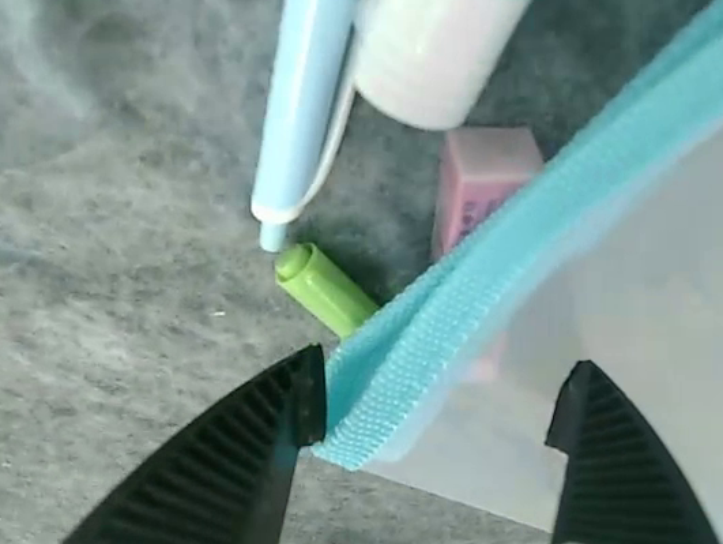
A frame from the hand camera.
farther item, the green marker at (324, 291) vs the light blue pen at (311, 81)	The green marker.
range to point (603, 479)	0.092 metres.
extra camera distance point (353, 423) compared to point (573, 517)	0.036 metres.
